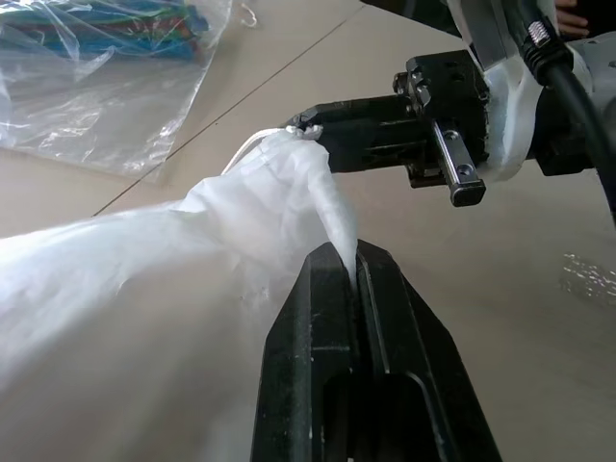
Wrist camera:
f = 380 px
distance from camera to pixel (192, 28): 37.7cm
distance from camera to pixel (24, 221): 22.9cm
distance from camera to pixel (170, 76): 34.5cm
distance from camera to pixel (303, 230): 10.9cm
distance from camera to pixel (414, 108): 16.5cm
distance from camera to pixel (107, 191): 25.8cm
